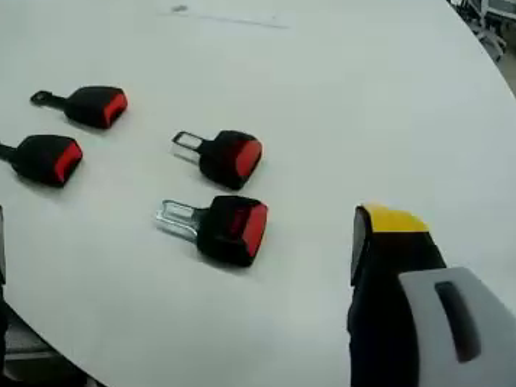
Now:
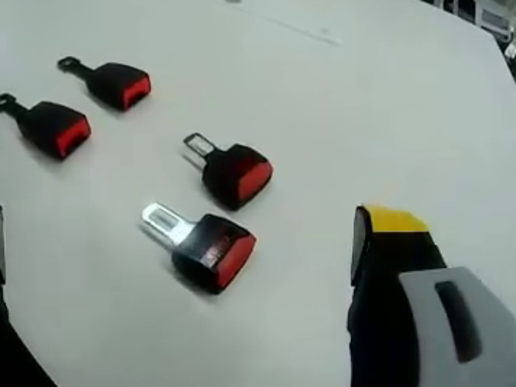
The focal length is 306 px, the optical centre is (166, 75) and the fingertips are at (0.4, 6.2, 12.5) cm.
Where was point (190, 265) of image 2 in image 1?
[215, 245]
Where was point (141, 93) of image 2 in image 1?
[119, 109]
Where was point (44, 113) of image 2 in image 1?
[33, 146]
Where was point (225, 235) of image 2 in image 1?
[239, 209]
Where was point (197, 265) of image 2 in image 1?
[222, 243]
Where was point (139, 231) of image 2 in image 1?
[156, 230]
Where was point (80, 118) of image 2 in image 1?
[69, 142]
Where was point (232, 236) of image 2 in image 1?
[246, 208]
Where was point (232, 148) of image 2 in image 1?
[219, 135]
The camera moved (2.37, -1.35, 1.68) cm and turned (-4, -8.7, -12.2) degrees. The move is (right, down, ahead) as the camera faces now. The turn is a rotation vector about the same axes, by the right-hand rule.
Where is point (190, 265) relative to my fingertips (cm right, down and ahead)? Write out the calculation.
In image 1: (215, 245)
Lens distortion: significant, but it mostly cancels in the depth
Without the rotation = (215, 245) rotated by (4, 8.7, 12.2) degrees = (226, 233)
Shift in x = 226 - 190 = 36 px
Pixels from centre = 226 - 166 = 60 px
Depth = (focal length · move right - pixels from centre · move ahead) / shift = (306 · 2.37 - 60 · 1.68) / 36 = (725.22 - 100.8) / 36 = 624.42 / 36 = 17.3 cm
Right of the camera ≈ 1.6 cm
Down from the camera ≈ 12.5 cm
From the fingertips = (right, down, depth) - fingertips = (1.6, 12.5, 17.3) - (0.4, 6.2, 12.5) = (1.2, 6.3, 4.8) cm
If I closed now, would that point be between the fingertips? no
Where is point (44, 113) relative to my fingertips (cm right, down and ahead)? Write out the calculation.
In image 1: (33, 146)
Lens distortion: too large to triangulate
Estimated depth ≈ 30.5 cm
Right of the camera ≈ -13.0 cm
Down from the camera ≈ 4.1 cm
From the fingertips = (right, down, depth) - fingertips = (-13.0, 4.1, 30.5) - (0.4, 6.2, 12.5) = (-13.4, -2.1, 18.0) cm
If I closed now, would that point be between the fingertips? no
